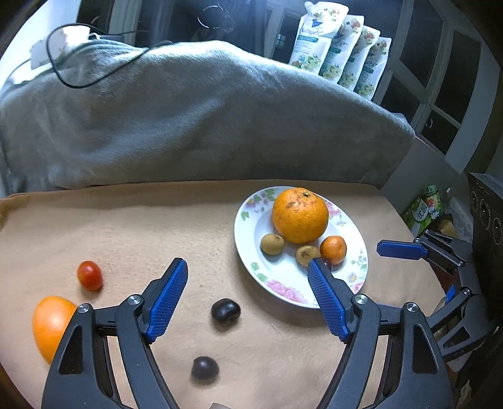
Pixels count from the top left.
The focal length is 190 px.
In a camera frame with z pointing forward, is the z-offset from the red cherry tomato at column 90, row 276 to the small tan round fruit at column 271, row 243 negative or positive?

Positive.

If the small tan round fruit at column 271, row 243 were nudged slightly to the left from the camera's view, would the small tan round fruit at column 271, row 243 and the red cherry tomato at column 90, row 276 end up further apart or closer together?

Closer together.

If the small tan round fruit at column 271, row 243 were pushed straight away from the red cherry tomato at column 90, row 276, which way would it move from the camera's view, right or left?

Right.

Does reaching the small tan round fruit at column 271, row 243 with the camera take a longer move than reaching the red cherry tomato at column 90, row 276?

Yes.

